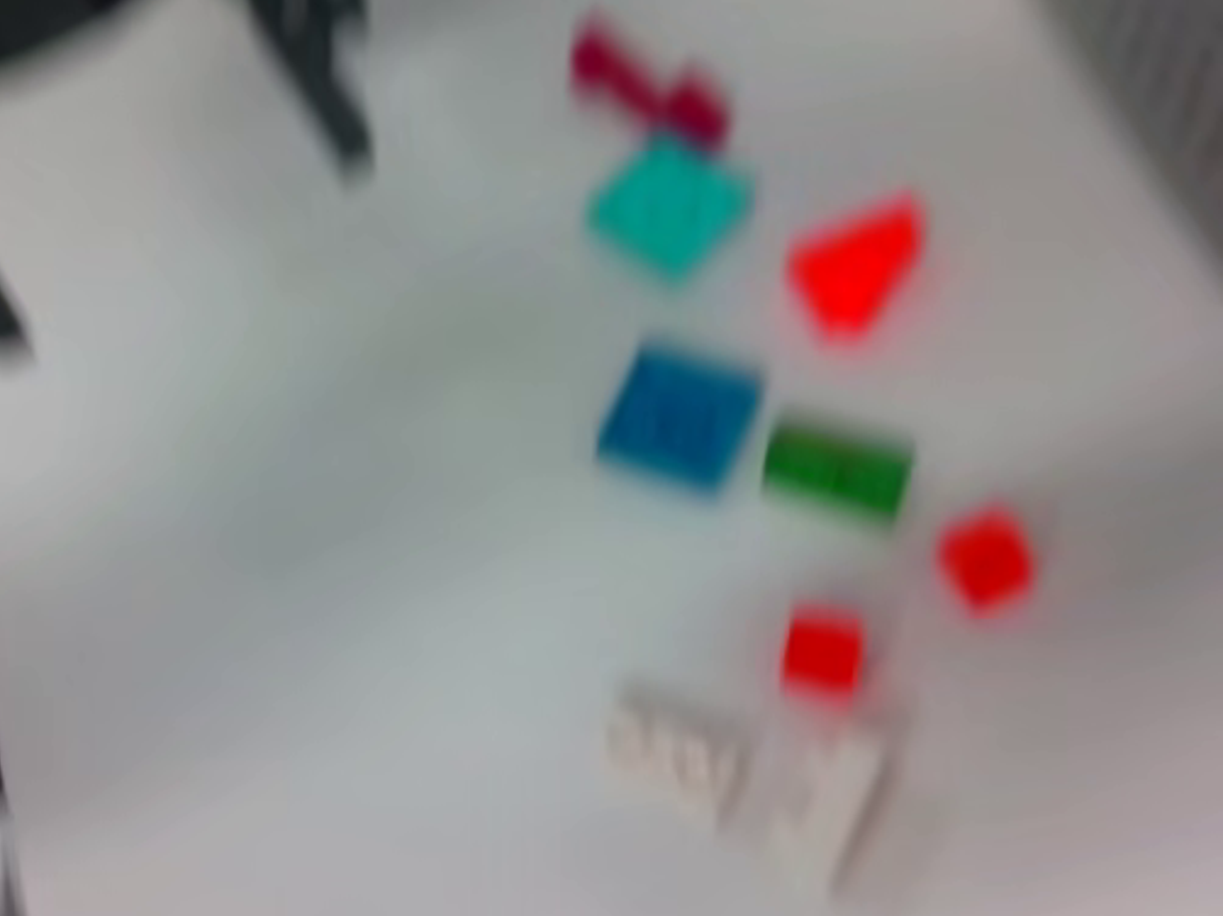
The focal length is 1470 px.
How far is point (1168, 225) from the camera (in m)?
0.35
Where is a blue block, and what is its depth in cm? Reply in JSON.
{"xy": [678, 422], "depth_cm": 34.6}
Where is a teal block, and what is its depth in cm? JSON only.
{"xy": [668, 210], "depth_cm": 37.1}
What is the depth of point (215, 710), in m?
0.35
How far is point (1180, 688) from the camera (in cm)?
30.8
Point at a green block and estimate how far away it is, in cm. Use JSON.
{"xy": [846, 471], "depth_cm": 33.6}
